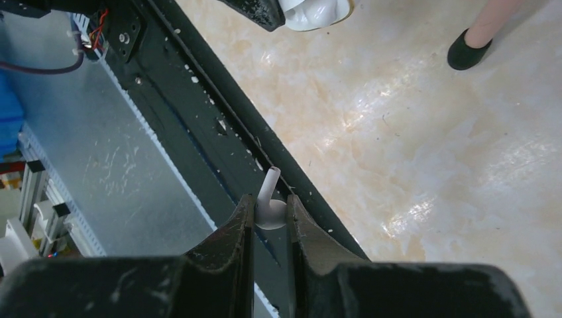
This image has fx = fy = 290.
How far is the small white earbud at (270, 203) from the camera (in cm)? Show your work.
Actual size ≈ 3.1 cm
Opposite edges: (270, 229), (272, 166)
Apparent size = √((272 − 270)² + (229 − 166)²) = 63 px
Depth = focal length × actual size ÷ apparent size = 290 × 3.1 ÷ 63 = 14.3 cm
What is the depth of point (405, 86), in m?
0.22
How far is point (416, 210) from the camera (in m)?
0.24
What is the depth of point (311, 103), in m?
0.26
